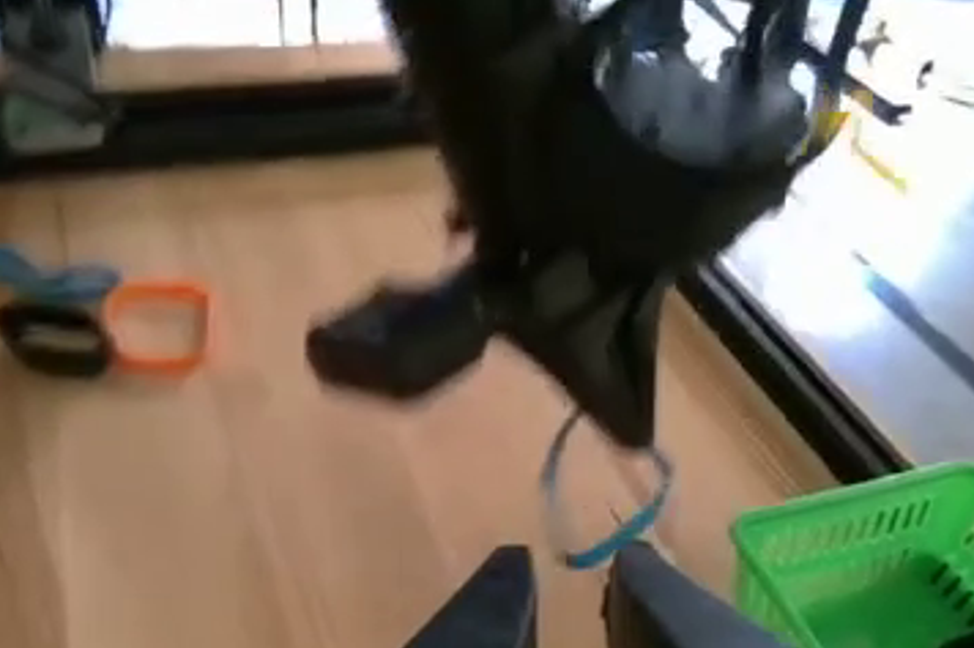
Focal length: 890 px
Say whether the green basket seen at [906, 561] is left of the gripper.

No

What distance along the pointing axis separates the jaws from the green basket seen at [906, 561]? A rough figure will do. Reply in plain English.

For the fingertips to be even with the green basket seen at [906, 561], the arm must advance 21 cm.

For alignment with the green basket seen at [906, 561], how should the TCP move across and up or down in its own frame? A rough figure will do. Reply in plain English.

In the tool frame, pointing the fingers straight at the green basket seen at [906, 561] calls for a shift of 15 cm right and 12 cm down.

